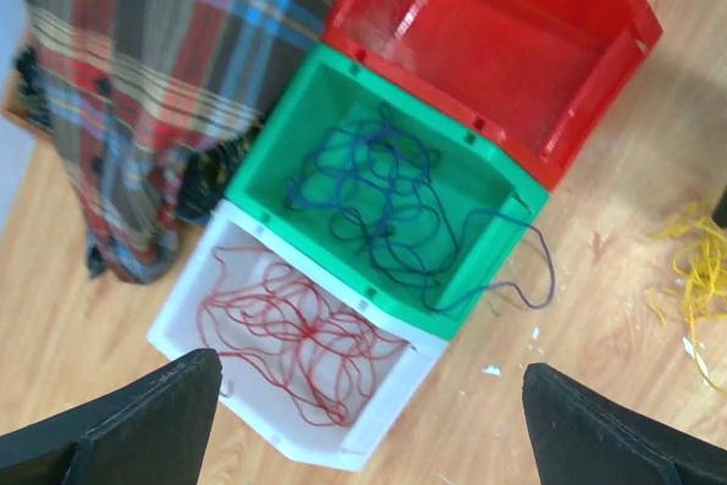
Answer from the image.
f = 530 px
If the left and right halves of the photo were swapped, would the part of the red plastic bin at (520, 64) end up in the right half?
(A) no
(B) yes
A
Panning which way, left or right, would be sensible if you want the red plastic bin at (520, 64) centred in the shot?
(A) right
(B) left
A
